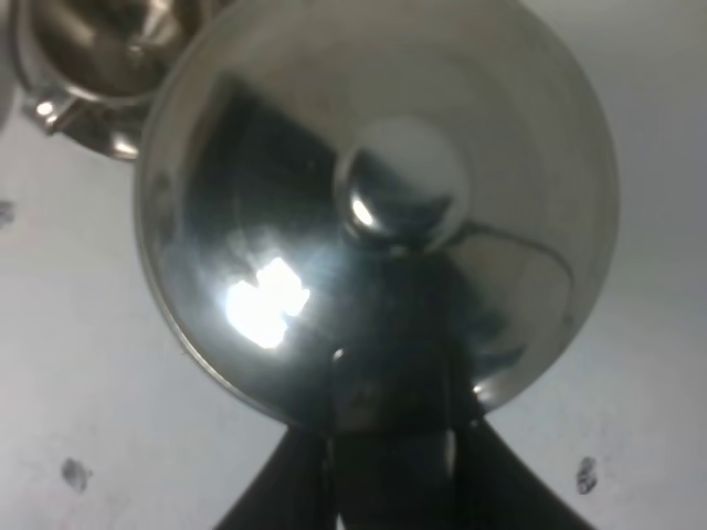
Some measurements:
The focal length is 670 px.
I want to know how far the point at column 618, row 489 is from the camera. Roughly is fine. 28 cm from the camera.
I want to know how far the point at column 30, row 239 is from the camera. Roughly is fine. 25 cm from the camera.
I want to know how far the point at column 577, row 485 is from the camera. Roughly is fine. 28 cm from the camera.
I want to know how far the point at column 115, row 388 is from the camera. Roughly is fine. 26 cm from the camera.
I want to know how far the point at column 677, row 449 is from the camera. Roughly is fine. 28 cm from the camera.
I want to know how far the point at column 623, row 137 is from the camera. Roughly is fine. 28 cm from the camera.
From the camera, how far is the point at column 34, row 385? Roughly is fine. Depth: 25 cm.
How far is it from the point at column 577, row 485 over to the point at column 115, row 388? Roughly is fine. Looks like 19 cm.
